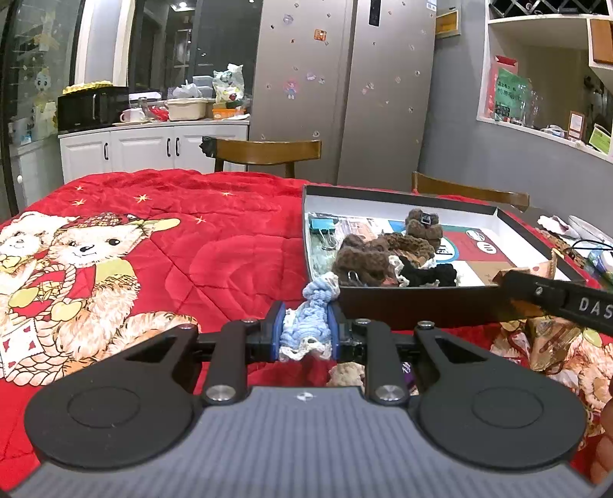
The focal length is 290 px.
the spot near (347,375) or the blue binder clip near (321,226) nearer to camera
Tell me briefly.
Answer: The spot near (347,375).
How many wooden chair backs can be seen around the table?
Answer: Two wooden chair backs are visible.
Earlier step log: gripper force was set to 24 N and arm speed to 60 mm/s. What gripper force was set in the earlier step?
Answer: The gripper force was set to 24 N.
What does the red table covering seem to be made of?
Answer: Quilted fabric
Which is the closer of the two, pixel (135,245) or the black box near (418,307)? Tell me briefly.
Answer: the black box near (418,307)
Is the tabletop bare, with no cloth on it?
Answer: No, a cloth is covering the table.
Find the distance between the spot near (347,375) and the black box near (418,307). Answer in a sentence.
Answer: I'd say 7.9 cm.
